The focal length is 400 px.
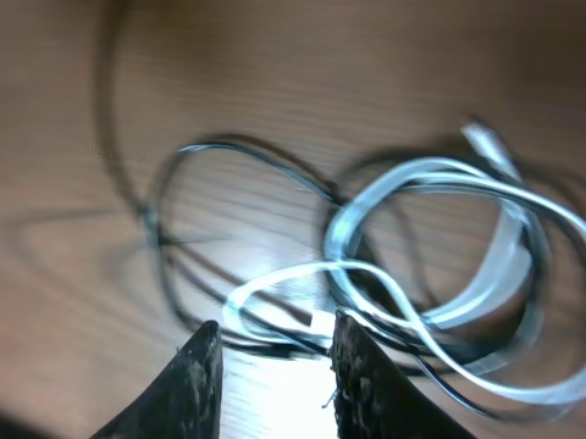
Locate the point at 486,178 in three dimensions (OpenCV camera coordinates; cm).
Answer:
(9.4, -2.0, 20.0)

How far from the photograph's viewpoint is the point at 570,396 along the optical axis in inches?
8.23

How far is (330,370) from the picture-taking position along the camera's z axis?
239 mm

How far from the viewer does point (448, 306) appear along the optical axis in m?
0.217

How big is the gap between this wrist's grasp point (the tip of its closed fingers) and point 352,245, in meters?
0.137

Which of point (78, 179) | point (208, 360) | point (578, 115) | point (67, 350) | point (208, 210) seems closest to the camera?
point (208, 360)

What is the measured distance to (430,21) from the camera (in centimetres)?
20.0

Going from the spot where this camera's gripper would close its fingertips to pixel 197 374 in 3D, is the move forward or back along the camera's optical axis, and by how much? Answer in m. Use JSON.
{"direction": "back", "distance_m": 0.020}

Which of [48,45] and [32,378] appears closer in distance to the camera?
[48,45]

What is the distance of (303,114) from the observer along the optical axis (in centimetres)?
22.1

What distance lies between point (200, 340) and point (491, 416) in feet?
0.664

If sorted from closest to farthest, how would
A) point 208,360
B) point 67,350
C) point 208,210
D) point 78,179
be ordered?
point 208,360 → point 208,210 → point 78,179 → point 67,350

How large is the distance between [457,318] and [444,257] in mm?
34

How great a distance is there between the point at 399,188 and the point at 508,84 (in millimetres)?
70

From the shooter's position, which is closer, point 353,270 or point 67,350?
point 353,270

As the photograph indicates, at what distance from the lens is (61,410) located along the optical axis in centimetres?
29.9

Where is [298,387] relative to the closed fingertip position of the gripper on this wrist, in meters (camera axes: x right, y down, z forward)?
(0.010, 0.069, 0.151)

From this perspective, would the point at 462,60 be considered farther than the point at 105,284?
No

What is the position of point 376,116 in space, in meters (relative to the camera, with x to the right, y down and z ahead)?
(0.044, -0.054, 0.212)

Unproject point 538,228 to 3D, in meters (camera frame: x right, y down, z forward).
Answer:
(0.120, 0.004, 0.201)

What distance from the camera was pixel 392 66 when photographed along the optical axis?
207 millimetres

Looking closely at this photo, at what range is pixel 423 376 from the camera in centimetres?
22.6

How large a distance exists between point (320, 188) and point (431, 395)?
13.2 centimetres

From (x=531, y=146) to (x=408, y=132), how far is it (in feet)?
0.188

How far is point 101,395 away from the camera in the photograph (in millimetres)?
287

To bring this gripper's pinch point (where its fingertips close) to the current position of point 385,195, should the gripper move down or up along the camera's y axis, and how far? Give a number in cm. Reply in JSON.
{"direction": "up", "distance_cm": 4.7}

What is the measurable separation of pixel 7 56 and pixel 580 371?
0.399 m
